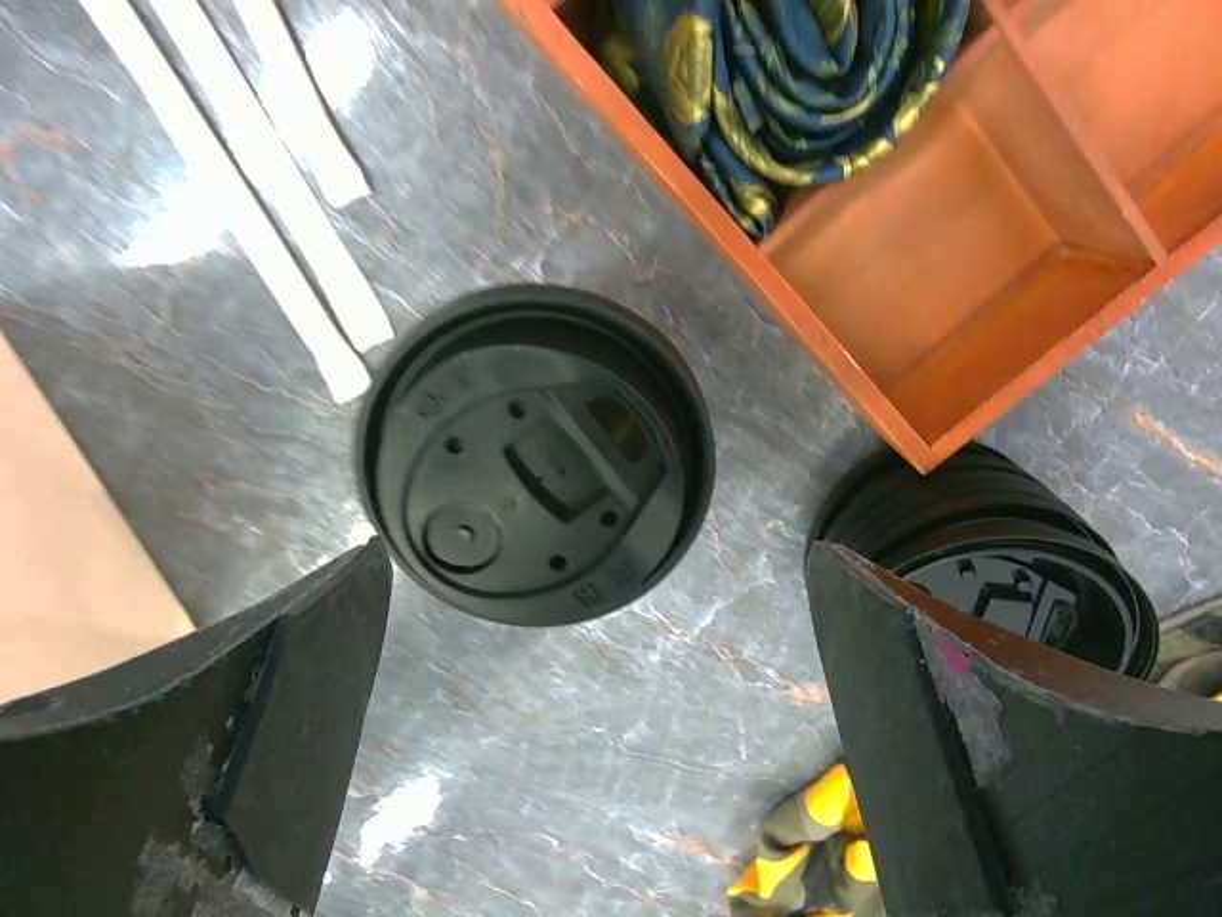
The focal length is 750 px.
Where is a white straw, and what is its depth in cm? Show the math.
Pixel: (291, 96)
Edge pixels: (270, 114), (316, 91)
Apparent size = sqrt((316 - 270)**2 + (114 - 91)**2) = 51 px
True size ~ 1.7 cm
Distance = focal length * true size / apparent size = 750 * 1.7 / 51 = 25.0 cm
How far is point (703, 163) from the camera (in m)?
0.205
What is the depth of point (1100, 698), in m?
0.074
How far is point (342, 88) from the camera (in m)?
0.236
